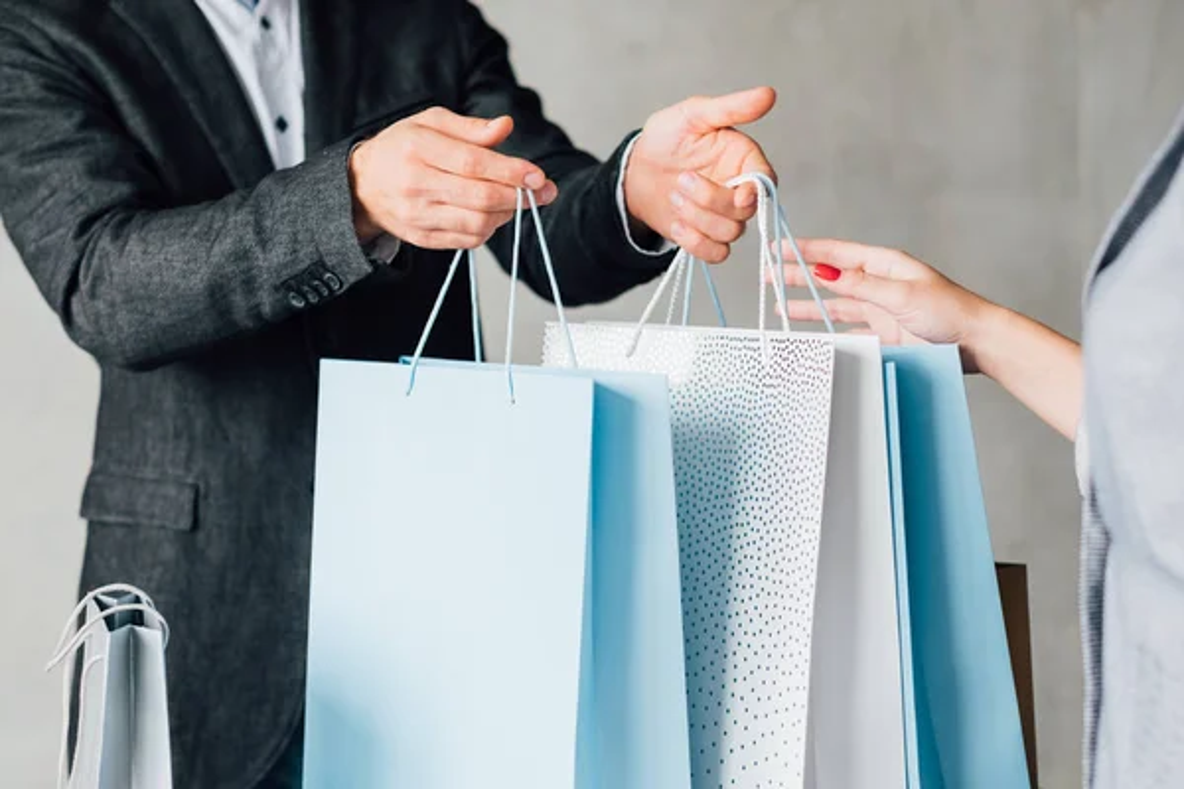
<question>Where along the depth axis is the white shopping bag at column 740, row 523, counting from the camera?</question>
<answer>161 cm</answer>
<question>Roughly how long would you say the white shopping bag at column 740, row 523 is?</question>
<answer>45 cm</answer>
